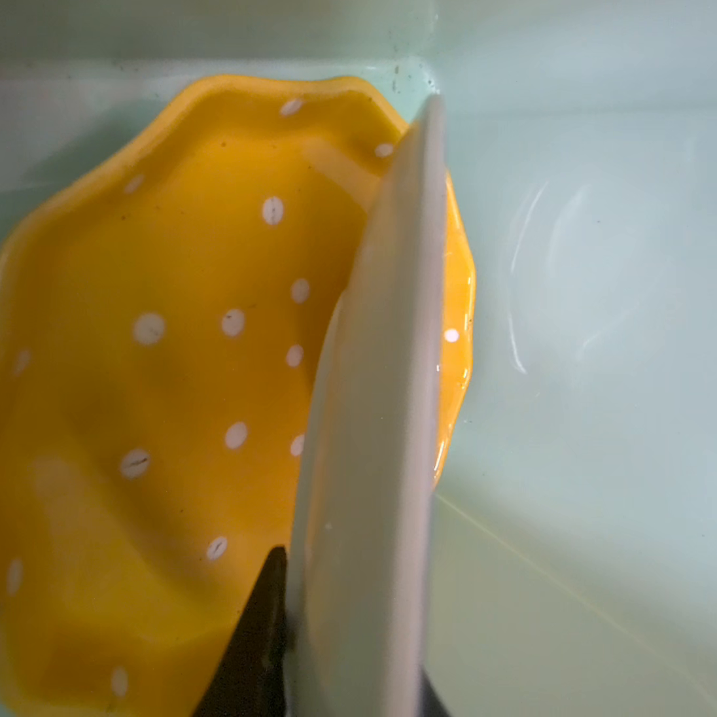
- What about the yellow dotted plate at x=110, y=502, within 0.03 metres of the jaw tips?
- no
